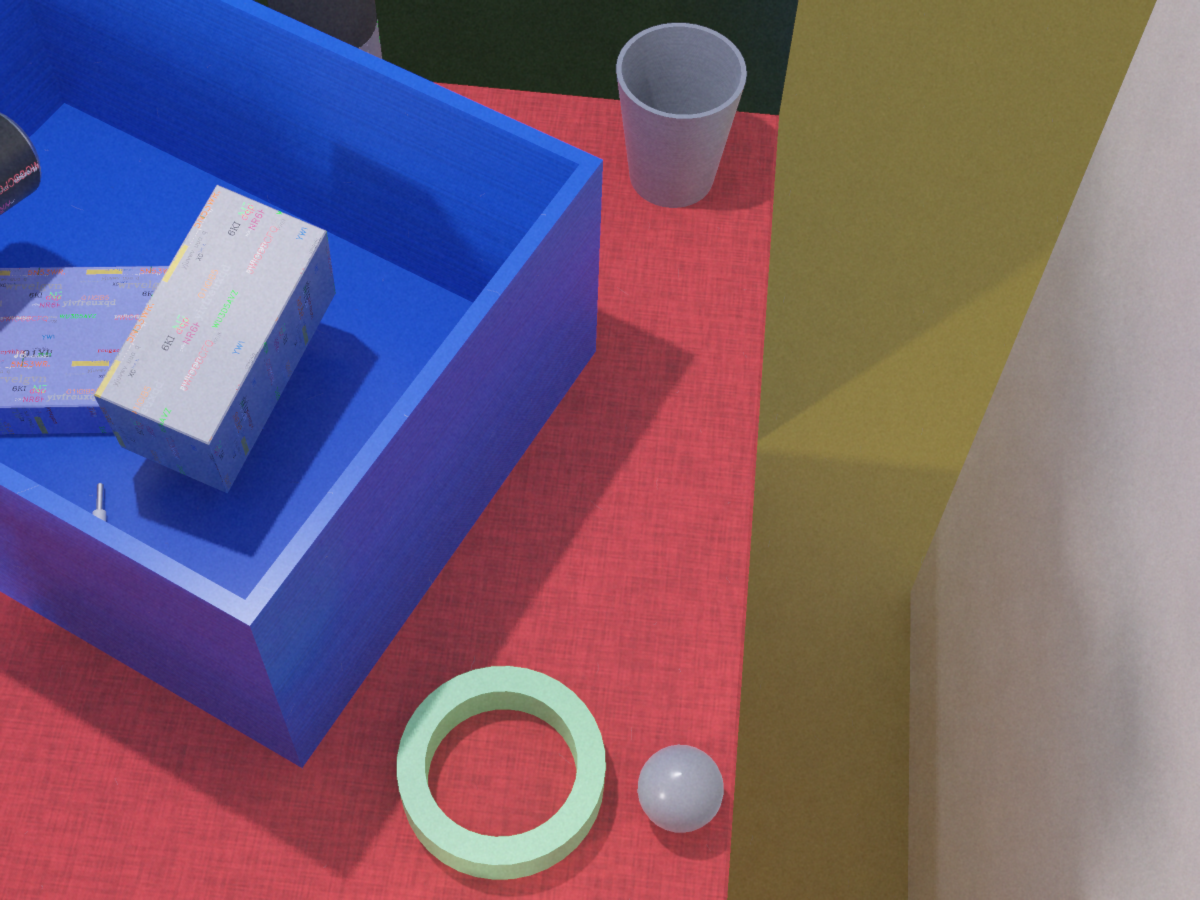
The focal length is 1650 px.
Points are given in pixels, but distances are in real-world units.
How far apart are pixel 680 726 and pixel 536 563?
0.12m

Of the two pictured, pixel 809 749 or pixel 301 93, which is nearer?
pixel 301 93

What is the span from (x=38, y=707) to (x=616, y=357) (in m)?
0.38

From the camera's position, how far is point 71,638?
87.4 centimetres

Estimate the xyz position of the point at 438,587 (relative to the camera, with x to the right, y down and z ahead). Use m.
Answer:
(-0.088, 0.075, 0.895)

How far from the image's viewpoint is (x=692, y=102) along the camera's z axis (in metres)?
1.03

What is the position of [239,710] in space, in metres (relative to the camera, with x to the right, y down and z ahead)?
(-0.178, 0.129, 0.815)

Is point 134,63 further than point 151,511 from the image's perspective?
Yes

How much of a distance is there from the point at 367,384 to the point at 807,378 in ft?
2.96

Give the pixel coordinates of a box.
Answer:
(219, 339)

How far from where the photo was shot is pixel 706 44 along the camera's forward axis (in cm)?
99.3

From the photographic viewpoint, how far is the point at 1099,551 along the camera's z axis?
0.98 m

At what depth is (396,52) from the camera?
4.123 ft

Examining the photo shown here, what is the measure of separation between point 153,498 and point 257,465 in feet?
0.20

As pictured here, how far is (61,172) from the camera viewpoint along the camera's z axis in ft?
3.40

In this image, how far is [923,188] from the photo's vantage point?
192.7 centimetres

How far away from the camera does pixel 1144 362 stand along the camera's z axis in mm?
928

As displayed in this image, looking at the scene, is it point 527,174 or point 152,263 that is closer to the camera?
point 527,174
